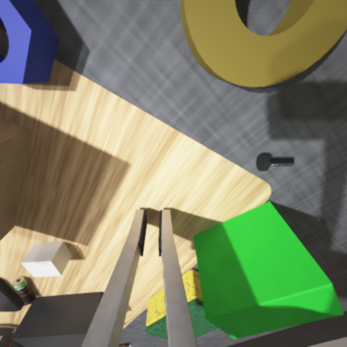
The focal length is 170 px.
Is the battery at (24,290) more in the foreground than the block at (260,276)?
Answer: no
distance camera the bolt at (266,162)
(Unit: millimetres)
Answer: That's 111 mm.
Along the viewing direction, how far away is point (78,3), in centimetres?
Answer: Its depth is about 7.8 cm.
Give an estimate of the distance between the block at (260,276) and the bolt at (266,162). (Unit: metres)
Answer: About 0.071 m.
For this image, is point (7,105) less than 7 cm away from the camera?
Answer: no
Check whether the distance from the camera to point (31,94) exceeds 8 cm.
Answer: yes
